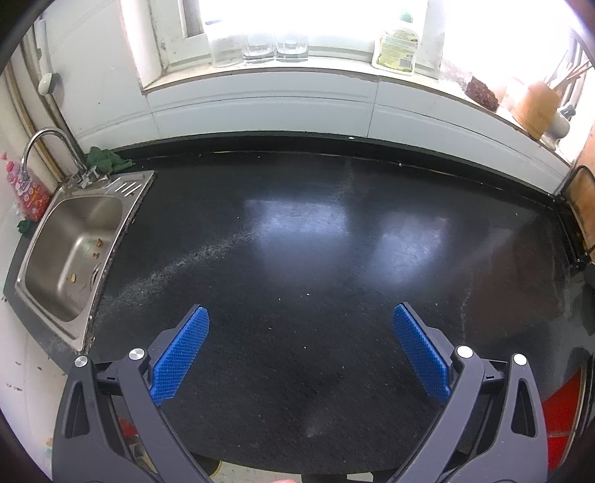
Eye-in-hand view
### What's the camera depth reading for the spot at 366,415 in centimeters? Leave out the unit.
19.8

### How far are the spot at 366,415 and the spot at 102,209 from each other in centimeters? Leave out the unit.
60.5

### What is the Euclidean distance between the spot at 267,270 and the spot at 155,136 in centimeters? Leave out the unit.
41.6

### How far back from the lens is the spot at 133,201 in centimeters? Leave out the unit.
36.3

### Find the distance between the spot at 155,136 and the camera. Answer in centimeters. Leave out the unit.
40.9

